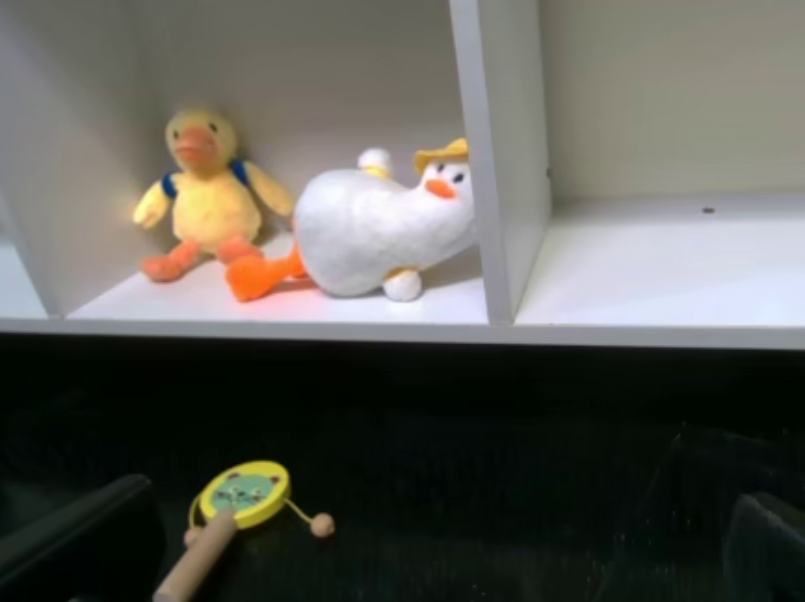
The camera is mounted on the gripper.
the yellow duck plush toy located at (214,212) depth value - 45.8 centimeters
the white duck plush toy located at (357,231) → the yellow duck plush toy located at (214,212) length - 16.7 centimeters
